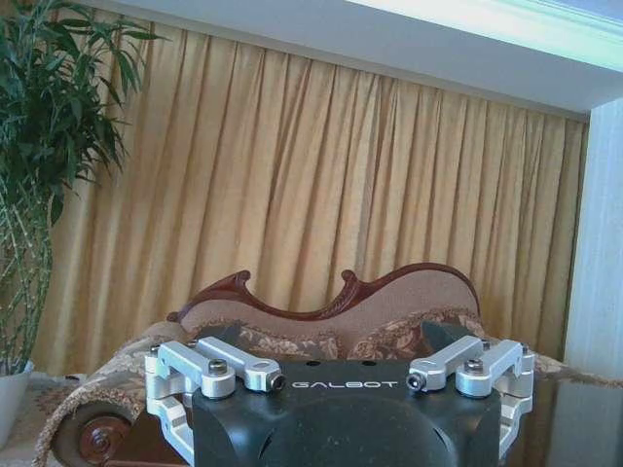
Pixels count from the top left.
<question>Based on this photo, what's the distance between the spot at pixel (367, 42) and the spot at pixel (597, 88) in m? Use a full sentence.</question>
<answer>From the spot at pixel (367, 42) to the spot at pixel (597, 88) it is 1.41 m.</answer>
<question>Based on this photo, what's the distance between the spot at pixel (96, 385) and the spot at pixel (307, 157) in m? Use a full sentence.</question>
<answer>From the spot at pixel (96, 385) to the spot at pixel (307, 157) it is 1.93 m.</answer>
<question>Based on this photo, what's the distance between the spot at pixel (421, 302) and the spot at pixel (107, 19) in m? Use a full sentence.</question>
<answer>From the spot at pixel (421, 302) to the spot at pixel (107, 19) it is 2.53 m.</answer>
